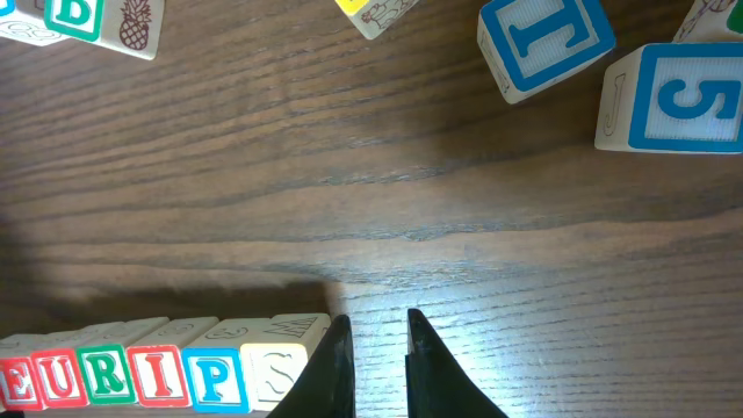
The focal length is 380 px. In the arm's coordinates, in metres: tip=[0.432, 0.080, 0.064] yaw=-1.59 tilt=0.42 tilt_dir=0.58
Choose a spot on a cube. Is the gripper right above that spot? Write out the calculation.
Cube: at (153, 353)
Where the gripper would land: (409, 274)
Offset right in the picture ≈ -0.110 m
Offset up in the picture ≈ -0.037 m
Picture right, in the arm's axes = (cos(yaw), sin(yaw)) = (cos(-1.59), sin(-1.59)) = (-0.019, -1.000)
Picture up, in the arm's axes = (-sin(yaw), cos(yaw)) = (1.000, -0.019)
Move = offset right * picture right + offset up * picture up = -0.110 * (-0.019, -1.000) + (-0.037) * (1.000, -0.019) = (-0.035, 0.111) m
Goal = tip + move = (0.432, 0.080) + (-0.035, 0.111) = (0.397, 0.191) m
Distance to move = sqrt((-0.035)^2 + 0.111^2) = 0.116 m
Lined up (within 0.02 m)? 0.116 >= 0.02, so no
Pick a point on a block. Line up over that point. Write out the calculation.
Block: at (671, 106)
Where the gripper would land: (409, 274)
Offset right in the picture ≈ 0.081 m
Offset up in the picture ≈ 0.063 m
Picture right, in the arm's axes = (cos(yaw), sin(yaw)) = (cos(-1.59), sin(-1.59)) = (-0.019, -1.000)
Picture up, in the arm's axes = (-sin(yaw), cos(yaw)) = (1.000, -0.019)
Move = offset right * picture right + offset up * picture up = 0.081 * (-0.019, -1.000) + 0.063 * (1.000, -0.019) = (0.061, -0.082) m
Goal = tip + move = (0.432, 0.080) + (0.061, -0.082) = (0.493, -0.002) m
Distance to move = sqrt(0.061^2 + (-0.082)^2) = 0.102 m
Lined up before moving (within 0.02 m)? 0.102 >= 0.02, so no
